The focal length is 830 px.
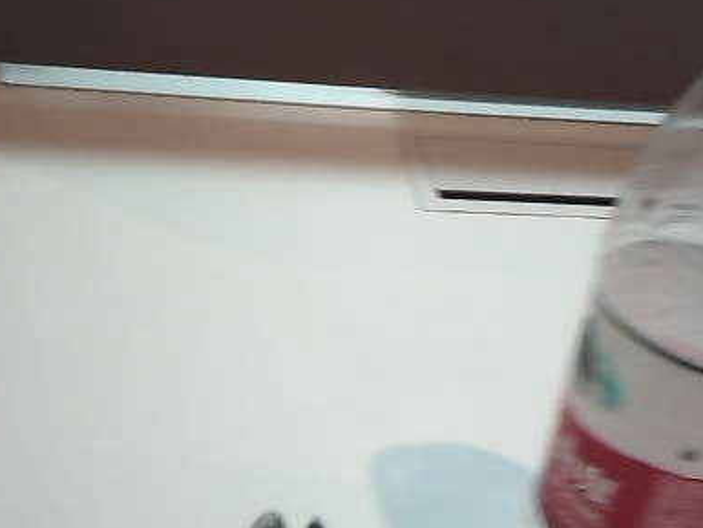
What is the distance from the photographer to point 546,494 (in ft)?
0.910

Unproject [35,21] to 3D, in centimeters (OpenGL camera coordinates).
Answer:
(-22.2, 17.1, -58.3)

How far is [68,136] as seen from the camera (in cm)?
56.3

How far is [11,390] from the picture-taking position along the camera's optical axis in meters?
0.366

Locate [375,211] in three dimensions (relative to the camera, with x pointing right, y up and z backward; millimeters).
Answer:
(15, 33, -519)

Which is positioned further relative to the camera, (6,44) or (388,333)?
(6,44)

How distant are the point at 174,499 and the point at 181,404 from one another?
0.168 feet

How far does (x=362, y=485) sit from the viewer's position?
338 mm

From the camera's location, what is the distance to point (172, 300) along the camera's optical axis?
16.76 inches

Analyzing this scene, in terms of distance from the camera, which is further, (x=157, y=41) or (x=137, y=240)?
(x=157, y=41)

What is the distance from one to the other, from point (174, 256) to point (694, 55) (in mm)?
433

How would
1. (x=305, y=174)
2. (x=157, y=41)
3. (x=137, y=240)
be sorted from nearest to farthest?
(x=137, y=240), (x=305, y=174), (x=157, y=41)

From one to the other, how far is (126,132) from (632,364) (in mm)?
437

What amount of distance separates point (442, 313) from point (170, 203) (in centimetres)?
18.3

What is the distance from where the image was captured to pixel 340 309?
1.419 ft

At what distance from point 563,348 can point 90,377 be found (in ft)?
0.751

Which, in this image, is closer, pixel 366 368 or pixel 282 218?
pixel 366 368

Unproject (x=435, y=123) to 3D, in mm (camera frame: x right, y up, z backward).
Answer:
(65, 109, -637)

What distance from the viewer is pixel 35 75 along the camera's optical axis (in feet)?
2.029

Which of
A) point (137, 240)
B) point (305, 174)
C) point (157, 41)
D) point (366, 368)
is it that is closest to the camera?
point (366, 368)

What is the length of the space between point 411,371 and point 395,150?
238 mm

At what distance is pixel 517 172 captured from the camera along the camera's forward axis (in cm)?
58.2

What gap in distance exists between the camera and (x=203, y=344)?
40.1 cm
